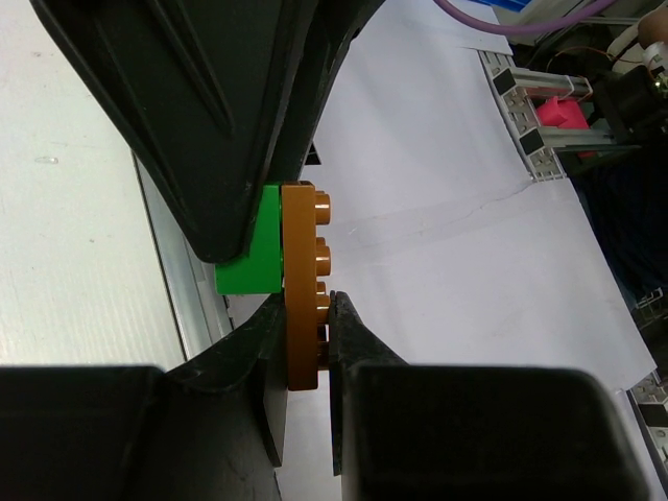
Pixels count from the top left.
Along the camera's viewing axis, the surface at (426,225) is 0.469 m out.
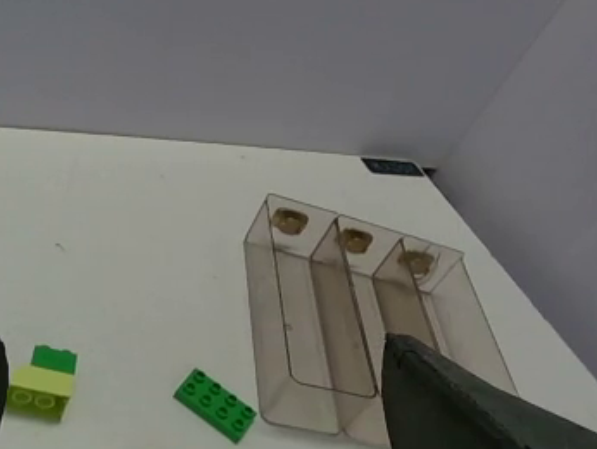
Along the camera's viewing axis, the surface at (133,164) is 0.726 m out.
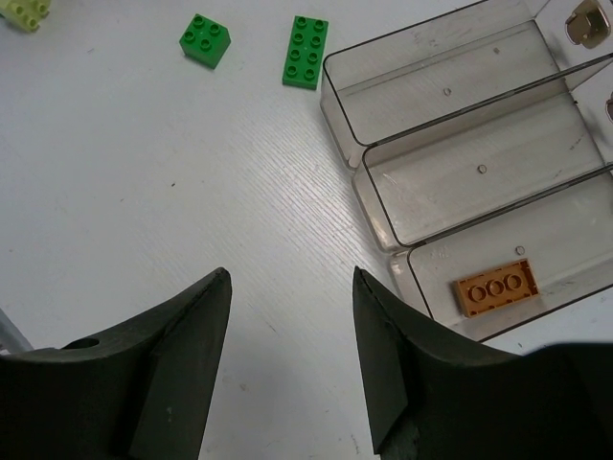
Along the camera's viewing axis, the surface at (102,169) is 0.329 m out.
